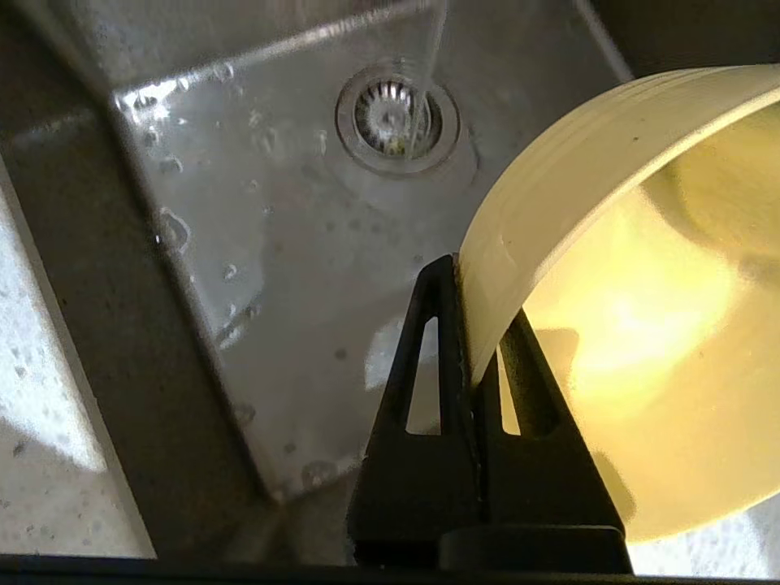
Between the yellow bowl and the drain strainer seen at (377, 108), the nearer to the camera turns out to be the yellow bowl.
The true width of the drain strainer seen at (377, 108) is 120 mm.
